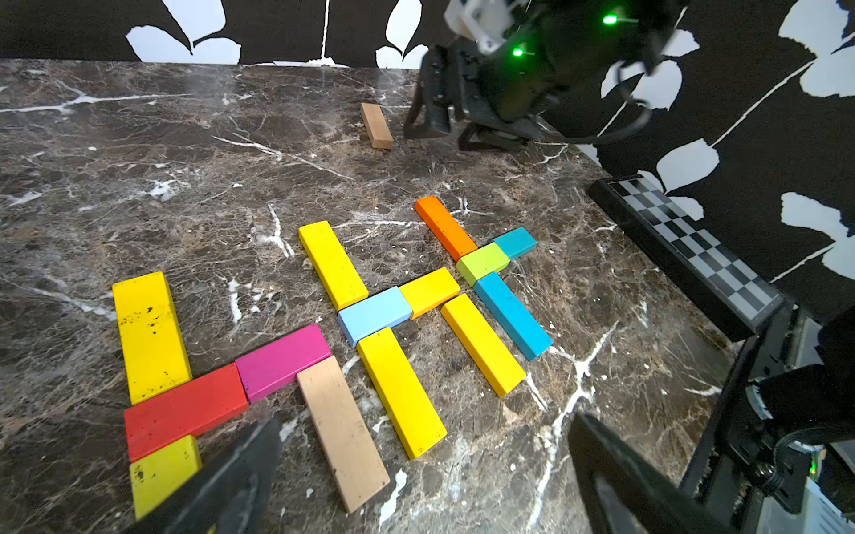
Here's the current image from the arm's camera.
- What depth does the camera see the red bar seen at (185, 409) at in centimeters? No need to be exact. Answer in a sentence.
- Its depth is about 19 cm.
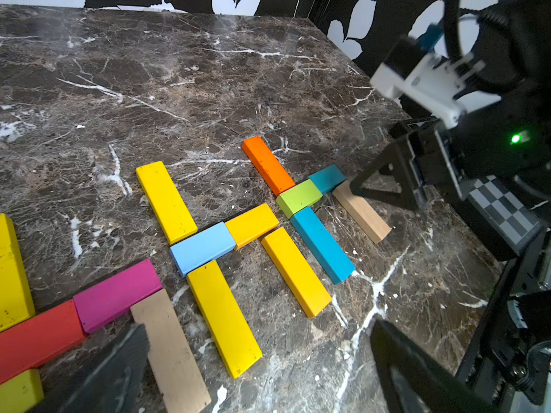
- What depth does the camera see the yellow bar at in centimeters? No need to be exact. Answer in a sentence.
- Its depth is about 21 cm.
